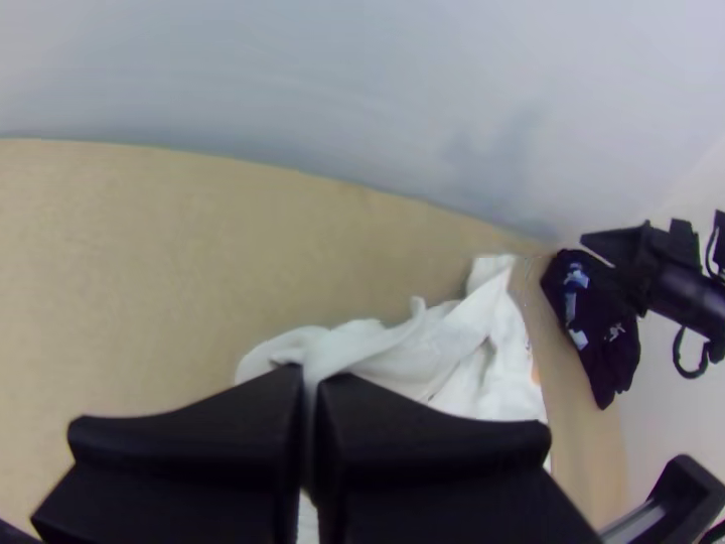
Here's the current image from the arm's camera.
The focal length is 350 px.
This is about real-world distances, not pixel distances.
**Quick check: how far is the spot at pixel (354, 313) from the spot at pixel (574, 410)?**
~43.1 centimetres

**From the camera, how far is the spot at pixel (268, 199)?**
~36.9 centimetres

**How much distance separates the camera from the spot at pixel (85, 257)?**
~23.8 centimetres

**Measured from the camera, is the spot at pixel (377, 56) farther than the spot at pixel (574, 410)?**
no

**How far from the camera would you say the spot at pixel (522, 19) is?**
~29.4 centimetres

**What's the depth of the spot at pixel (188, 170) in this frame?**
~33.7 centimetres

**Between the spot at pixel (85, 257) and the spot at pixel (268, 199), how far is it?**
~20.5 centimetres

